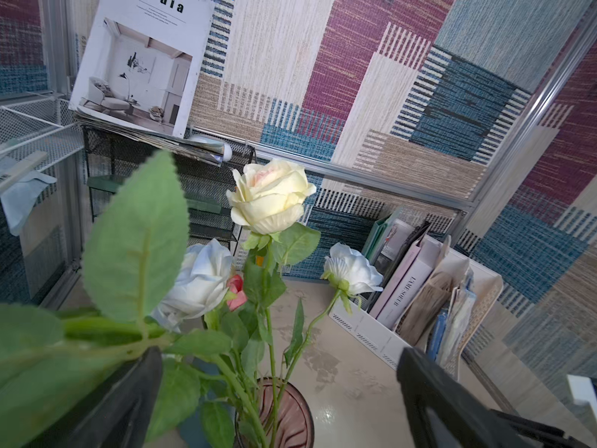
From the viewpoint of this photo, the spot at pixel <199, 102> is 56.0 cm away.
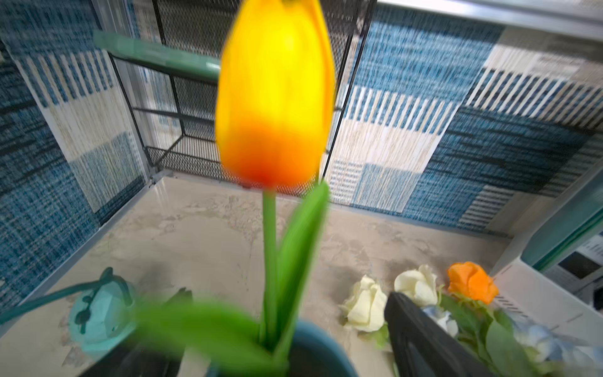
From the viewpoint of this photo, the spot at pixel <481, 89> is 37.0 cm away.
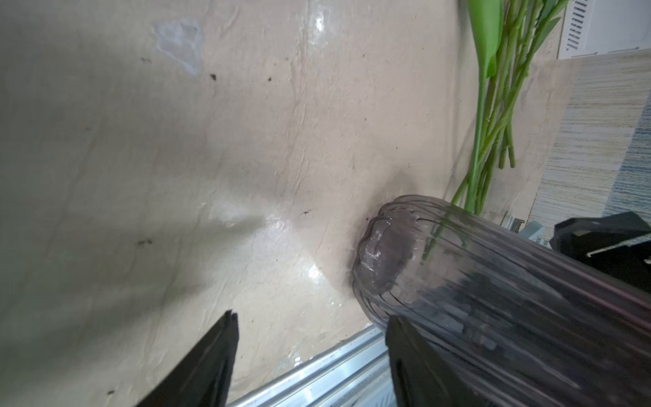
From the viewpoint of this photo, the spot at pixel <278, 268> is 13.1 cm away.
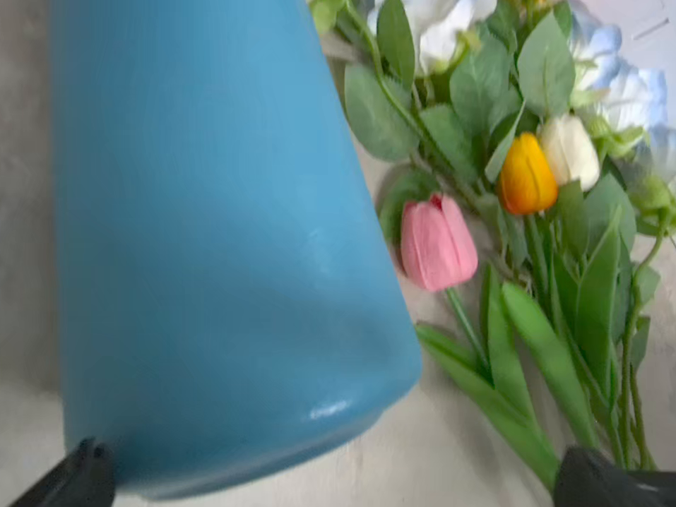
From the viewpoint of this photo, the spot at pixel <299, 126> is 12.0 cm away.
